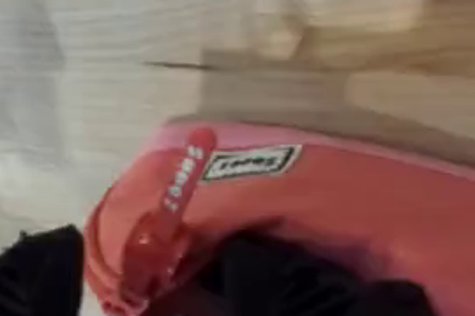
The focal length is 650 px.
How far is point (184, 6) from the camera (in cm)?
25.5
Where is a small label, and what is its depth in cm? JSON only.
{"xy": [267, 161], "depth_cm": 24.5}
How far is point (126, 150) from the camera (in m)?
0.301
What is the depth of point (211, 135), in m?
0.259
